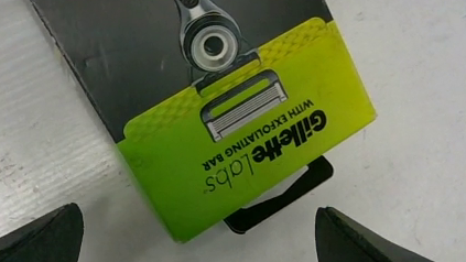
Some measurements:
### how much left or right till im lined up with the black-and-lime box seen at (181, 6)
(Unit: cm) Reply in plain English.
From here, 0.8 cm to the left.

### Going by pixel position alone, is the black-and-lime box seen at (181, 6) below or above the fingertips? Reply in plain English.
The black-and-lime box seen at (181, 6) appears above the fingertips in the frame.

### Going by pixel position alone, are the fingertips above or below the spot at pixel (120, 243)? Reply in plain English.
In the picture, the fingertips are above the spot at pixel (120, 243).

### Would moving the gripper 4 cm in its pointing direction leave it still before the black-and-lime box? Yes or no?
Yes.

